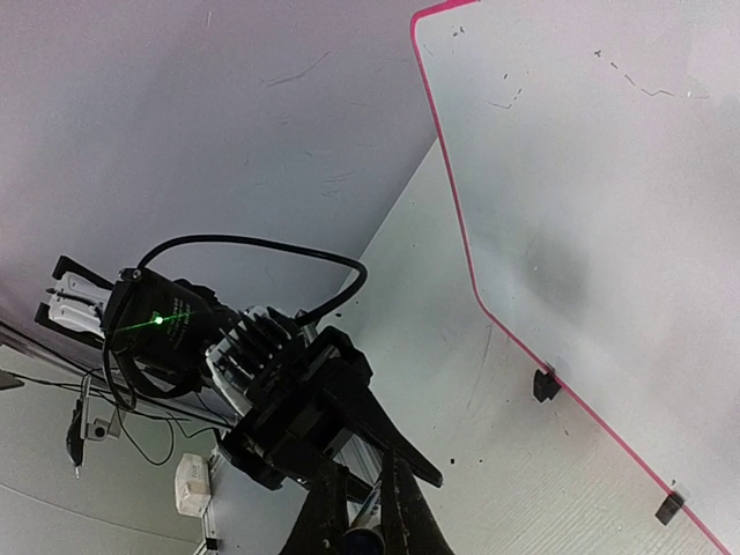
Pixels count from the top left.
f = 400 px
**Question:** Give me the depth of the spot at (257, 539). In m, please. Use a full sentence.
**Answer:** From the viewpoint of this photo, the spot at (257, 539) is 0.602 meters away.

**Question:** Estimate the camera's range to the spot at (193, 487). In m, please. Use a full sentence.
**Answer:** The camera is separated from the spot at (193, 487) by 0.804 meters.

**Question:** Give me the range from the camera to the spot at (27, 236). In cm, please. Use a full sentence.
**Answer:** Seen from the camera, the spot at (27, 236) lies at a depth of 54.5 centimeters.

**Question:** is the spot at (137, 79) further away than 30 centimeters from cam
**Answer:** yes

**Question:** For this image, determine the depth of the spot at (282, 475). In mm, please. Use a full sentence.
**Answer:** Seen from the camera, the spot at (282, 475) lies at a depth of 226 millimeters.

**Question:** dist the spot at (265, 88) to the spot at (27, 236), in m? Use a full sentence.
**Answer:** The Euclidean distance from the spot at (265, 88) to the spot at (27, 236) measures 0.512 meters.

